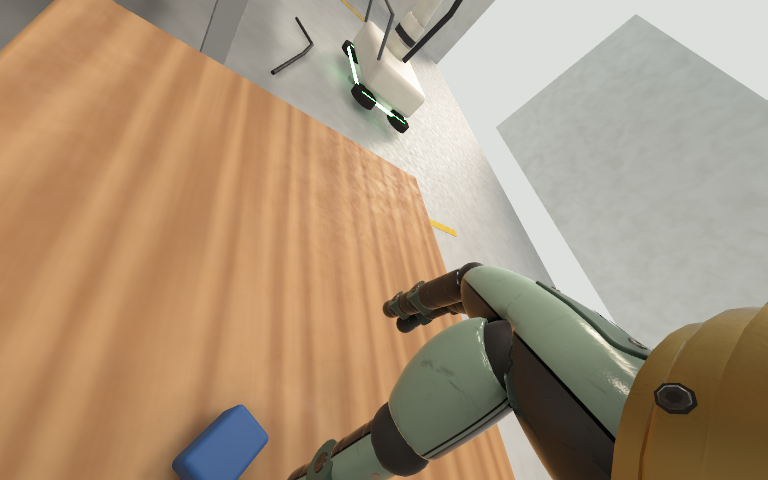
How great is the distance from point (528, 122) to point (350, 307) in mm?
10482

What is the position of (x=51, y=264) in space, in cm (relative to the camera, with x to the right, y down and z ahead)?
(-26.6, 2.0, 22.4)

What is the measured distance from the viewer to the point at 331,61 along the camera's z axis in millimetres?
2736

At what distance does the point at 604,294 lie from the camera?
257.10 inches

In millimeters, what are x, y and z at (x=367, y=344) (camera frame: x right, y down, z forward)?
(-23, 148, 397)

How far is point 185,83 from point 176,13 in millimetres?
1776

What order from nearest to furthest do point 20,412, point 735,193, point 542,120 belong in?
point 20,412, point 735,193, point 542,120

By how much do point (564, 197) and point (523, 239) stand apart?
174.15 inches

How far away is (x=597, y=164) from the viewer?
7.272 meters

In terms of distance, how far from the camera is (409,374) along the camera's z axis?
0.256 ft

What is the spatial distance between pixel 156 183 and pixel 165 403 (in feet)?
0.739

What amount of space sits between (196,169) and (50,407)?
0.853 ft

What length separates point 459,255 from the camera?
2.492 metres

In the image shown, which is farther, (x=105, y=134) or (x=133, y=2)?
(x=133, y=2)

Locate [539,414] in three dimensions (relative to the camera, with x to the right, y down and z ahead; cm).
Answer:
(3.0, 3.3, 5.3)

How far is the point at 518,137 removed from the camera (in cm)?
909.9

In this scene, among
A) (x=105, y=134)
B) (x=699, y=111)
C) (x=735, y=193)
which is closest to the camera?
(x=105, y=134)

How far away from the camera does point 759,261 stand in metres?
5.040

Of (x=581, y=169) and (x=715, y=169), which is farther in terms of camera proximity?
(x=581, y=169)

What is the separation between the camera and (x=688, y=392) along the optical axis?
3.4cm

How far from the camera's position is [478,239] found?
9.919 ft

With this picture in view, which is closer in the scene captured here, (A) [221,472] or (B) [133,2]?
(A) [221,472]

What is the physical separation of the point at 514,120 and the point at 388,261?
10628mm
